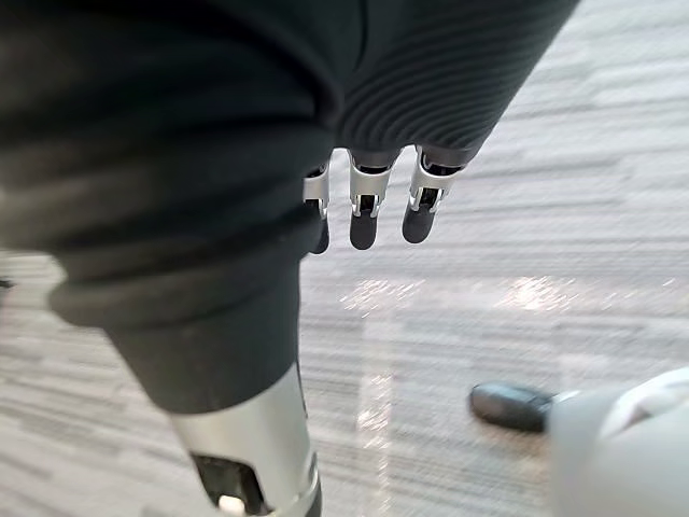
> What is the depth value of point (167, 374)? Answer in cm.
I'd say 6.3 cm.
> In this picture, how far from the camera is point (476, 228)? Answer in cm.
I'd say 57.9 cm.
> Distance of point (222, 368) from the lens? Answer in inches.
2.5 in, roughly.
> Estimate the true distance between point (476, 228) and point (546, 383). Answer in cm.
It's about 27.0 cm.
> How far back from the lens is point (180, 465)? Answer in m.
The depth is 0.669 m.
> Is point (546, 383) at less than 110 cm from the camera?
yes
